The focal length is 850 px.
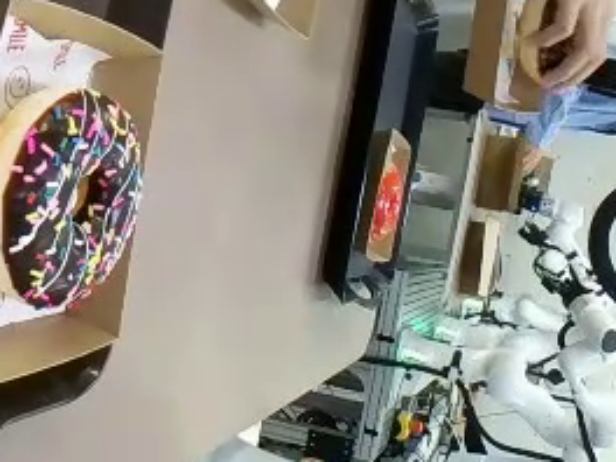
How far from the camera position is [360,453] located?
2611 mm

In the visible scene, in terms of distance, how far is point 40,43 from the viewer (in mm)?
333

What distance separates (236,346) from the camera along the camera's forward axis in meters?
0.703

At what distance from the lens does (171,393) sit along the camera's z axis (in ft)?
1.941

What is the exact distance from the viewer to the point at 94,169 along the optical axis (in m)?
0.348

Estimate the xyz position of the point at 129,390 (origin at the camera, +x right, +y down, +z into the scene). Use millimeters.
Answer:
(-114, 100, 521)

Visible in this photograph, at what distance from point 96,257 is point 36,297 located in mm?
36

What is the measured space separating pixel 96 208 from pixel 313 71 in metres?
0.448

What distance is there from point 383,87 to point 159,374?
51.8 centimetres

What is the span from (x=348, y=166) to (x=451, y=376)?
2.090 m

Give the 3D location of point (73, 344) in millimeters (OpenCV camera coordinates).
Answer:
(-109, 51, 379)

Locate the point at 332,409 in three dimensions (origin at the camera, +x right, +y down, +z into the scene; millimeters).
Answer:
(78, 579, 2704)

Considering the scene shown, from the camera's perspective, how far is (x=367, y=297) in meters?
1.042

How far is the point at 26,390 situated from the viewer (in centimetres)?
37.0

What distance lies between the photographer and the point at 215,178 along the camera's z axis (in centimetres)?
60.6

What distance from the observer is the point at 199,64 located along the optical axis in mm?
547
